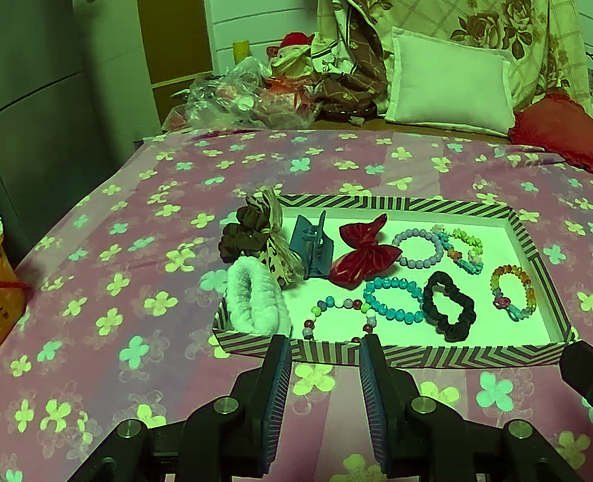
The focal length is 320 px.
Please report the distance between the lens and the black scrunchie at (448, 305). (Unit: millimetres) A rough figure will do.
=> 299 mm, roughly.
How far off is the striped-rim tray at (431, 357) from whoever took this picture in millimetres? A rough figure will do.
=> Estimated at 234 mm.
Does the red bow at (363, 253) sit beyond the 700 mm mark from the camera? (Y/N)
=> N
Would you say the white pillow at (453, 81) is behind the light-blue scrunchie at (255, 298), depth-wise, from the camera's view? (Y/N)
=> Y
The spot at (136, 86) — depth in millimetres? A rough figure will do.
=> About 1318 mm.
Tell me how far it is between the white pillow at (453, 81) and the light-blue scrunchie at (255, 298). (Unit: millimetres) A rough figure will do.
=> That's roughly 916 mm.
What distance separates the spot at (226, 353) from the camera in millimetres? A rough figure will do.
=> Somewhere near 292 mm.
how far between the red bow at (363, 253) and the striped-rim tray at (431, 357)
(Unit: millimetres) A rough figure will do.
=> About 144 mm.
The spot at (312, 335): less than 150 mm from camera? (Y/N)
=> N
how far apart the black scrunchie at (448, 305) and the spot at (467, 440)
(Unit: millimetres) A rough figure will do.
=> The distance is about 269 mm.
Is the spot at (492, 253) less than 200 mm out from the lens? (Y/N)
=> N
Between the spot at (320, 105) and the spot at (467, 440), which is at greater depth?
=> the spot at (320, 105)
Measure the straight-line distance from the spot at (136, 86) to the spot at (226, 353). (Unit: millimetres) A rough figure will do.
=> My estimate is 1526 mm.
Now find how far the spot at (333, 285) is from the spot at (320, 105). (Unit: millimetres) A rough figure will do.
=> It's about 745 mm.
